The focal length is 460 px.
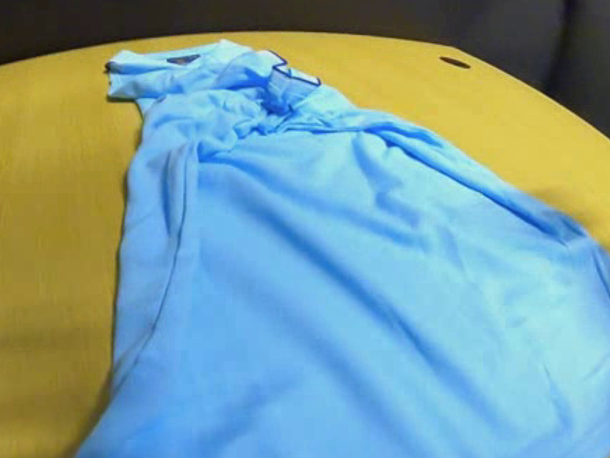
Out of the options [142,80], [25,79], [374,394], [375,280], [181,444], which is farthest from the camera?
[25,79]

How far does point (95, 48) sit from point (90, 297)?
0.53 m

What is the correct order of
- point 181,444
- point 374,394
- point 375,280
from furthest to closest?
1. point 375,280
2. point 374,394
3. point 181,444

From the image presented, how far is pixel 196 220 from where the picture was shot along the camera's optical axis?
23.2cm

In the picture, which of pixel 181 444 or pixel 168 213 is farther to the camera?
pixel 168 213

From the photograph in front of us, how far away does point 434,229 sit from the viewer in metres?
0.26

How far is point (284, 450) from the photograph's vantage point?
14.3cm

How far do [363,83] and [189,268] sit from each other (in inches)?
16.02

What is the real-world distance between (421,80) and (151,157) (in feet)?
1.46

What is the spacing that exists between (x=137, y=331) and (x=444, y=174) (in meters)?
0.24

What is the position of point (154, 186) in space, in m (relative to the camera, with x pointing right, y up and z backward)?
(-0.085, 0.029, -0.251)

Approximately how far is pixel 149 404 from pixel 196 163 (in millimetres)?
169

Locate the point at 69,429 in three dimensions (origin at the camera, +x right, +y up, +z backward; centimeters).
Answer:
(-8.4, -8.4, -13.2)

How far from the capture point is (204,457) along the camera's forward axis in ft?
0.44

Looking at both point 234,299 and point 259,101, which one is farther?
point 259,101

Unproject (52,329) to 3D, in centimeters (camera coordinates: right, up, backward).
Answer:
(-10.9, -4.9, -16.8)

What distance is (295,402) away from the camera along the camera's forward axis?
0.523ft

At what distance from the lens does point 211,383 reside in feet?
0.52

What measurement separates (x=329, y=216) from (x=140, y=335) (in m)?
0.13

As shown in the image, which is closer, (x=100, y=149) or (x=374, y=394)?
(x=374, y=394)

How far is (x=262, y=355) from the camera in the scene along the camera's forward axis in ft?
0.57

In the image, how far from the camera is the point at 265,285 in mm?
205

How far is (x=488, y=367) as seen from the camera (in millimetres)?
187
